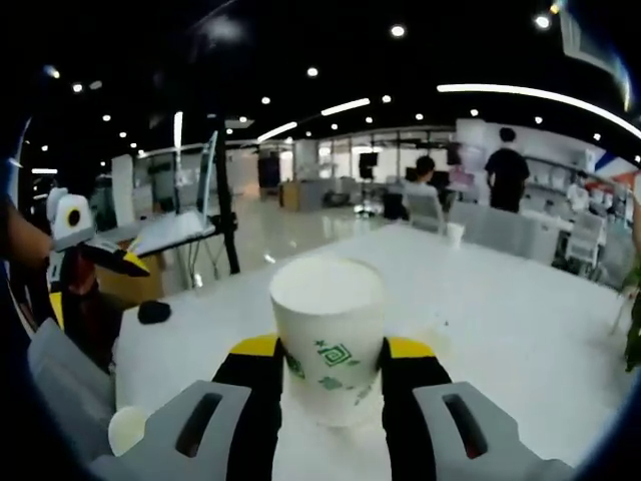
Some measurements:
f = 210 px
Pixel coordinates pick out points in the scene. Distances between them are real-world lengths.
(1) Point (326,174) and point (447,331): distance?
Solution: About 656.1 cm apart.
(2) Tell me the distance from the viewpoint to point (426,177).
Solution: Close to 216.2 cm.
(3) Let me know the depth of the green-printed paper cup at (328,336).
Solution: That's 7.8 cm.
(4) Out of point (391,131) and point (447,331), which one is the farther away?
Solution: Looks like point (391,131).
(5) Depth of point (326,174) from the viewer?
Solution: Around 647.5 cm.
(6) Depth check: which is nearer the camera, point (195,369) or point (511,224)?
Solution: It's point (195,369).
